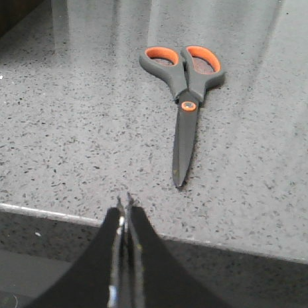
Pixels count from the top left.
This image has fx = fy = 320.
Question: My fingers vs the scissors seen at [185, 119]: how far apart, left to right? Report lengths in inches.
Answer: 1.6in right to line up with the scissors seen at [185, 119].

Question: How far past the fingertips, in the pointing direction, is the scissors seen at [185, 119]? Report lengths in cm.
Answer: Something like 12.8cm.

